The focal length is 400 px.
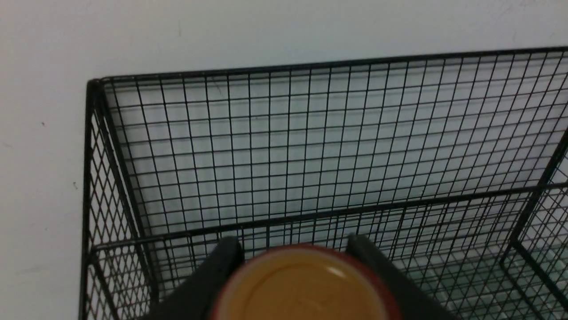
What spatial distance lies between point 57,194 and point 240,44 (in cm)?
16.7

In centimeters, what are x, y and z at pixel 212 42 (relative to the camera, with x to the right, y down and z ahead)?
(-4.5, -7.5, 24.7)

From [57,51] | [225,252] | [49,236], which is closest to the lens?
[225,252]

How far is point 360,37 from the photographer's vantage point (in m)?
0.27

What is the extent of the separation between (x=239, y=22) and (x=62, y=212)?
0.619 feet

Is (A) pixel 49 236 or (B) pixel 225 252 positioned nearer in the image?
(B) pixel 225 252

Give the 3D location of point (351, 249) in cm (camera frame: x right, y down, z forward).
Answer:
(1.7, 2.2, 10.6)

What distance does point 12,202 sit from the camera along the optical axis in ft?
0.91

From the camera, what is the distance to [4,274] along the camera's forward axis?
31.3 cm

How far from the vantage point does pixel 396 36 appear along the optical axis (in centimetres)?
27.7

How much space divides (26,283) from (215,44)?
0.25 metres

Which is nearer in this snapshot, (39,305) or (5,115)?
(5,115)

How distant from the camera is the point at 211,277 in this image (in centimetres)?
9.0

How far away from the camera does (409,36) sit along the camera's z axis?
279mm

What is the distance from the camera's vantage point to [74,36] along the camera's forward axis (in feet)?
0.74

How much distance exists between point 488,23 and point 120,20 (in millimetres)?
246

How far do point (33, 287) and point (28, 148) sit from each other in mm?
137

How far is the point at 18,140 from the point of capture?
254 mm

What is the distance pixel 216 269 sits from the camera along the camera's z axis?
9.3 cm

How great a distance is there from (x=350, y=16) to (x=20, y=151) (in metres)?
0.23

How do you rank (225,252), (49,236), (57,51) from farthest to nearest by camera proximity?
1. (49,236)
2. (57,51)
3. (225,252)

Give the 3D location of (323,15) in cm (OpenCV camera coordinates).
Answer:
(2.4, -9.4, 25.4)

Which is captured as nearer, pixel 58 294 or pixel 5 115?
pixel 5 115
